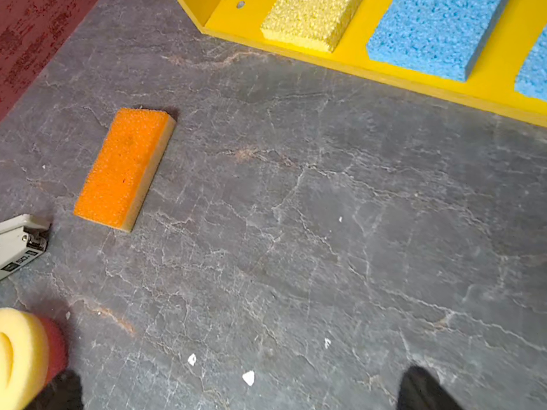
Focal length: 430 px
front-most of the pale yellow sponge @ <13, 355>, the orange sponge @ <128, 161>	The pale yellow sponge
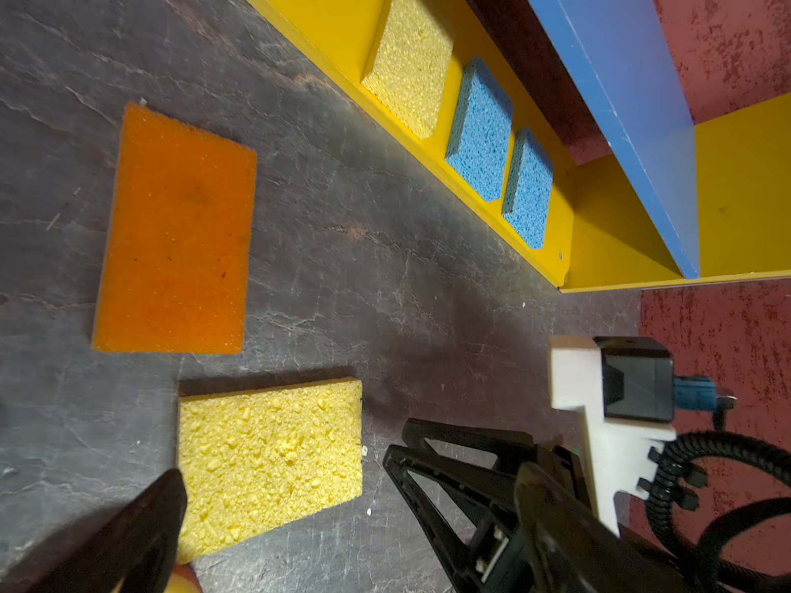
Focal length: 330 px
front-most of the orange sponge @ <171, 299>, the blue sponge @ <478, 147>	The orange sponge
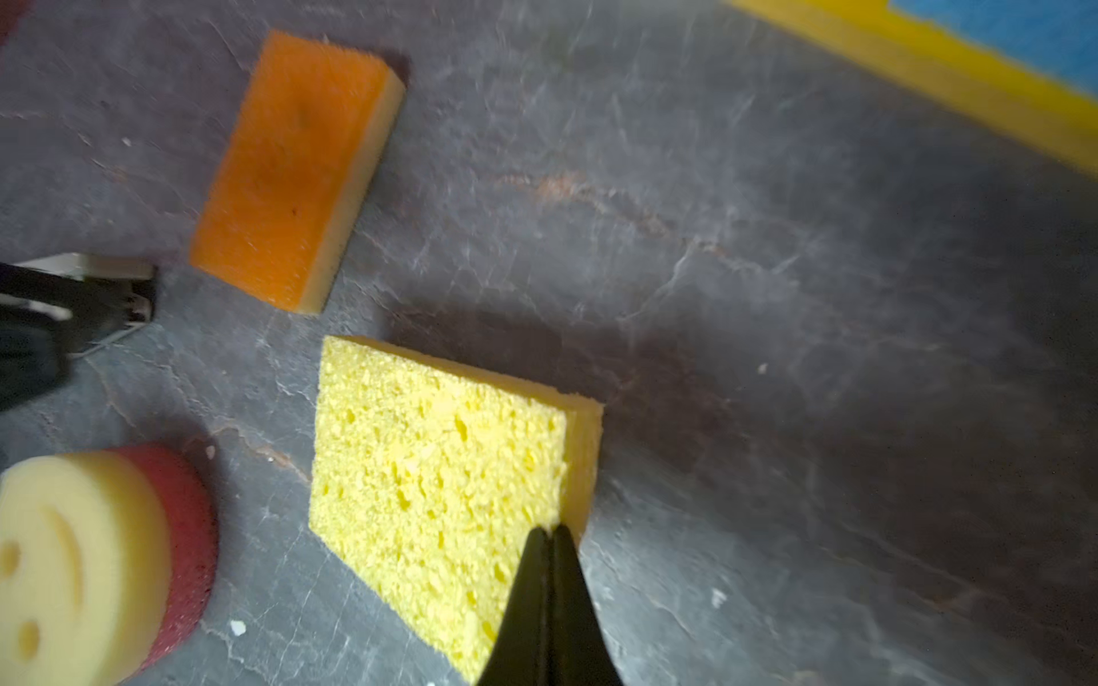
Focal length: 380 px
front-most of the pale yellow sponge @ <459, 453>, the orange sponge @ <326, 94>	The pale yellow sponge
